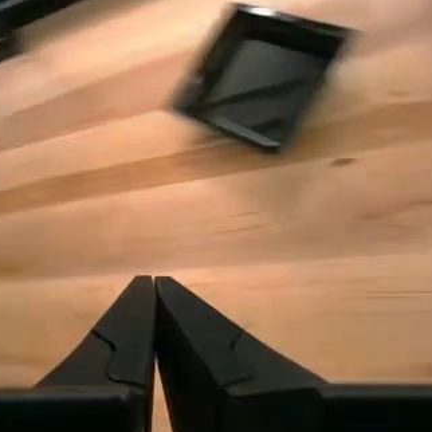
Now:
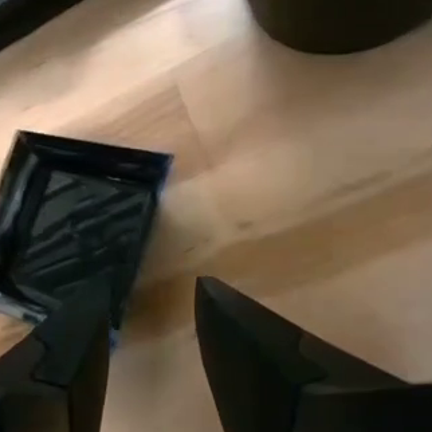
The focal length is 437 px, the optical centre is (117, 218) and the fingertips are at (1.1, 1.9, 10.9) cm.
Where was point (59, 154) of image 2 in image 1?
[261, 24]
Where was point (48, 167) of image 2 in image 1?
[249, 34]
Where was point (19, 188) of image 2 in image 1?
[226, 46]
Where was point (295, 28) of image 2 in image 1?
out of view
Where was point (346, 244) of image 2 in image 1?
out of view
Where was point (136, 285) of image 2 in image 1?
[298, 125]
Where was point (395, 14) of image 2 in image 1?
out of view
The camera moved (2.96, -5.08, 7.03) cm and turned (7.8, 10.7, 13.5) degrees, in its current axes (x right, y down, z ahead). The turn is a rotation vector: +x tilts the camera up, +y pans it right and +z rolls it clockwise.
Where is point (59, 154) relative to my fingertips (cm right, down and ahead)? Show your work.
Same point in image 1: (261, 24)
Lens distortion: small
Corrected for the turn = (261, 24) rotated by (-7.8, -10.7, -13.5) degrees = (133, 80)
Shift in x = 133 - 59 = 74 px
Pixels from centre = 133 - 117 = 16 px
Depth = (focal length * move right - pixels from centre * move ahead) / shift = (437 * 2.96 - 16 * 7.03) / 74 = (1293.52 - 112.48) / 74 = 1181.04 / 74 = 16.0 cm
Right of the camera = (x - centre x) * depth / focal length = (59 - 117) * 16.0 / 437 = -2.1 cm
Down from the camera = (y - centre y) * depth / focal length = (154 - 218) * 16.0 / 437 = -2.3 cm
From the fingertips = (right, down, depth) - fingertips = (-2.1, -2.3, 16.0) - (1.1, 1.9, 10.9) = (-3.2, -4.2, 5.1) cm
If I closed now, would that point be between the fingertips? no
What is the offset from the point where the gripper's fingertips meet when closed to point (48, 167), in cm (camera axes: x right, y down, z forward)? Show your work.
Same point in image 1: (249, 34)
Lens distortion: small
Corrected for the turn = (249, 34) rotated by (-7.8, -10.7, -13.5) degrees = (124, 90)
Shift in y = 90 - 167 = -77 px
Pixels from centre = 90 - 218 = -128 px
Depth = (focal length * move down - pixels from centre * move ahead) / shift = (437 * (-5.08) - (-128) * 7.03) / (-77) = (-2219.96 - (-899.84)) / (-77) = -1320.12 / (-77) = 17.1 cm
Right of the camera = (x - centre x) * depth / focal length = (48 - 117) * 17.1 / 437 = -2.7 cm
Down from the camera = (y - centre y) * depth / focal length = (167 - 218) * 17.1 / 437 = -2.0 cm
From the fingertips = (right, down, depth) - fingertips = (-2.7, -2.0, 17.1) - (1.1, 1.9, 10.9) = (-3.8, -3.9, 6.2) cm
If I closed now, would that point be between the fingertips? no
